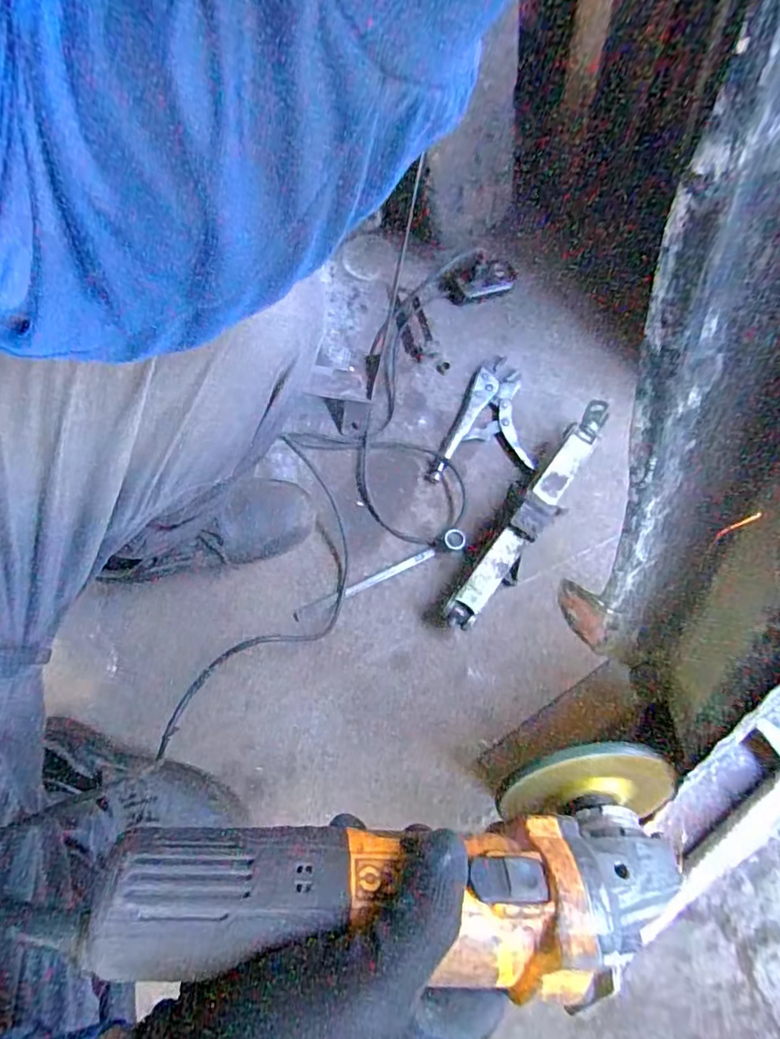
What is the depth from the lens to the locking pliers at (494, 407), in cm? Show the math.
Edge pixels: (506, 362), (428, 478)
True span parallel to the image plane ~ 20.1 cm
Span in pixels = sqrt((506 - 428)**2 + (478 - 362)**2) = 140 px
Focal length ~ 540 px
Distance = focal length * true span / span in pixels = 540 * 20.1 / 140 = 77.5 cm
